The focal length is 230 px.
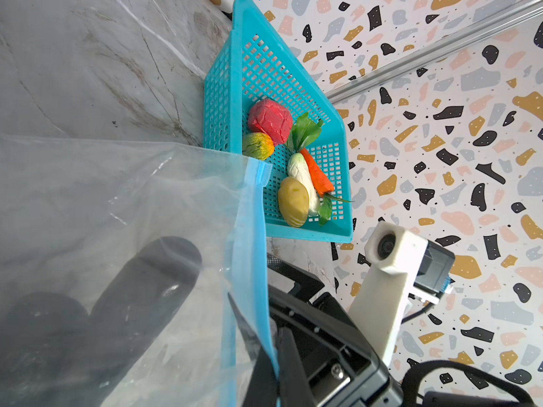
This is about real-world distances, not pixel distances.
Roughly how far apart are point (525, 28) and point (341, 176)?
0.474 meters

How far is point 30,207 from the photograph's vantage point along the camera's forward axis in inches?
7.24

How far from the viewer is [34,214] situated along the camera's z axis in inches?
7.29

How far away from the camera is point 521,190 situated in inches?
19.51

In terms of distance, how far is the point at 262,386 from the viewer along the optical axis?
0.064 m

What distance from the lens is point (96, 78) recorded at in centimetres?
23.6

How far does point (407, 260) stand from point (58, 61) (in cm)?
32.5

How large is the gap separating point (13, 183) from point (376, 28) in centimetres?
63.0

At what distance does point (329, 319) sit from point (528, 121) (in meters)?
0.673

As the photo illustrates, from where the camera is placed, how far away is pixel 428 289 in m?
0.150

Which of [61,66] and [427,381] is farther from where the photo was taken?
[427,381]

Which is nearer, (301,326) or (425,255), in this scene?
(301,326)

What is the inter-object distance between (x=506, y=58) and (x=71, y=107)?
784mm

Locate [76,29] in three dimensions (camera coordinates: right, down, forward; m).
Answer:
(-0.185, -0.154, 0.229)

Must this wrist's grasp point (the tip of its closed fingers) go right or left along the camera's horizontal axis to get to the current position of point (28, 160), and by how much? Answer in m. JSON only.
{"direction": "left", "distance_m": 0.194}

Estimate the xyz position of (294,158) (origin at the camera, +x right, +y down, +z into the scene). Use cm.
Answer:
(4.8, -8.5, 47.9)

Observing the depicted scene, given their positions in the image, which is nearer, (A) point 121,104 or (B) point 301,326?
(B) point 301,326

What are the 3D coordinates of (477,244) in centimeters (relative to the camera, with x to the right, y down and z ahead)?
(49.2, 9.2, 53.2)

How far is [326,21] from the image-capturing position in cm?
47.7

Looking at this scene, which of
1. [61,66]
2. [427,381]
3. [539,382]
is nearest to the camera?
[61,66]

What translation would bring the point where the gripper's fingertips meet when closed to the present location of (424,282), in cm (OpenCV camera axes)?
(10.2, -0.6, 5.8)

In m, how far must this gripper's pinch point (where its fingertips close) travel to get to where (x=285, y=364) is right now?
0.021

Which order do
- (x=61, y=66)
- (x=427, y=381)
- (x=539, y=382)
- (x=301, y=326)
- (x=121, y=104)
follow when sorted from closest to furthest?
(x=301, y=326)
(x=61, y=66)
(x=121, y=104)
(x=539, y=382)
(x=427, y=381)

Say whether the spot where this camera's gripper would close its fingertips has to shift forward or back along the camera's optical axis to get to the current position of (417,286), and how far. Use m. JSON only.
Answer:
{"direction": "forward", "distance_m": 0.059}

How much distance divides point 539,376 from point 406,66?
724 mm

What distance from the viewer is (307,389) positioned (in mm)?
63

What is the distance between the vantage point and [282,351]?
7.8cm
